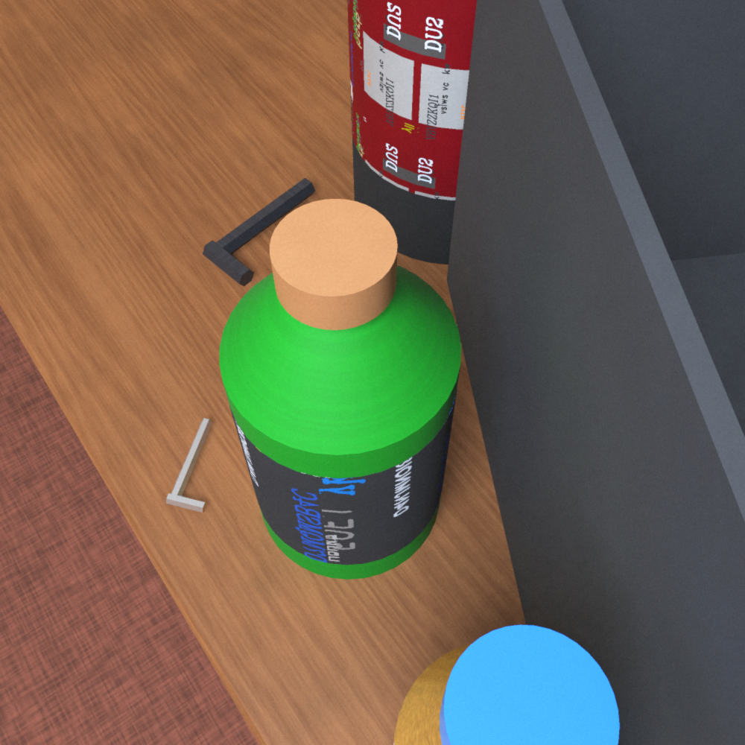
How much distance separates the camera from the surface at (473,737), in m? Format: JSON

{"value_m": 0.143}

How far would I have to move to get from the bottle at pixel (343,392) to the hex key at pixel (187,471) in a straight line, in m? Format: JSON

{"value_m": 0.126}

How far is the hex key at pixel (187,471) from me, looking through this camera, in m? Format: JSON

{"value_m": 0.315}

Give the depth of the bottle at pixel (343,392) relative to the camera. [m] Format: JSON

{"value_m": 0.209}

